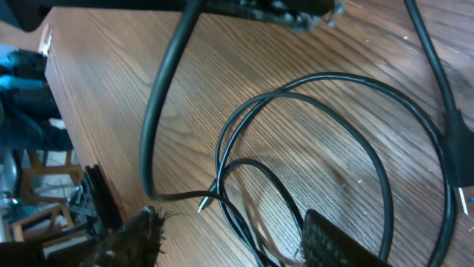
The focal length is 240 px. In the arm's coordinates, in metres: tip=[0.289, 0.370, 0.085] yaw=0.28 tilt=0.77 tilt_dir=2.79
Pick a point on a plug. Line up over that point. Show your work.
Plug: pixel (458, 141)
Spot straight below the gripper: (317, 181)
Error right in the picture: about 0.072 m
Error up in the picture: about 0.031 m
Picture right, in the arm's axes = (cos(yaw), sin(yaw)) = (cos(0.28), sin(0.28)) = (0.961, 0.276)
Picture up, in the arm's axes = (-sin(yaw), cos(yaw)) = (-0.276, 0.961)
Move = error right * picture right + error up * picture up = 0.072 * (0.961, 0.276) + 0.031 * (-0.276, 0.961) = (0.061, 0.050) m
Target = tip + move = (0.289, 0.370) + (0.061, 0.050) = (0.350, 0.420) m
Distance to move = sqrt(0.061^2 + 0.050^2) = 0.079 m
Lined up already (within 0.02 m)? 0.079 >= 0.02, so no
